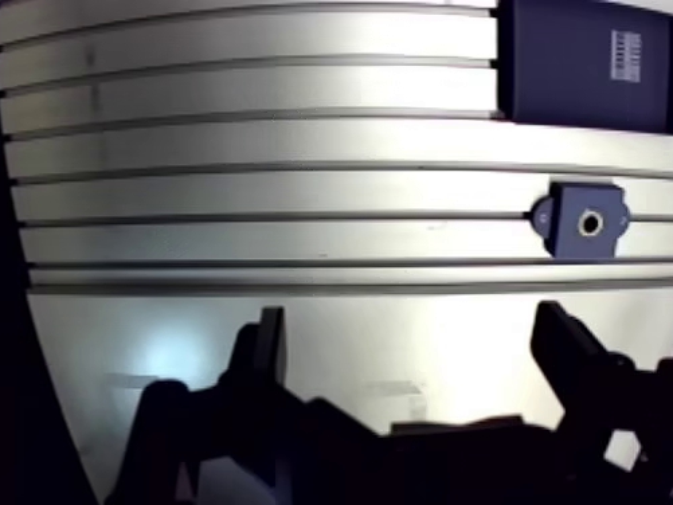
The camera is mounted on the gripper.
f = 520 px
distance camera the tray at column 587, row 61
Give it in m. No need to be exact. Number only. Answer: 0.44
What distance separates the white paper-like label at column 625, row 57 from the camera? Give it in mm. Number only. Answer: 432
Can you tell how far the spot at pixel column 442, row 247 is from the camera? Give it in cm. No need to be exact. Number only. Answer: 51
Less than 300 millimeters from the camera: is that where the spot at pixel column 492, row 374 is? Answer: no
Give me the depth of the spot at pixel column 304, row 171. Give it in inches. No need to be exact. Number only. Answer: 19
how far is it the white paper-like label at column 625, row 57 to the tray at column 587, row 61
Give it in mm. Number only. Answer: 46
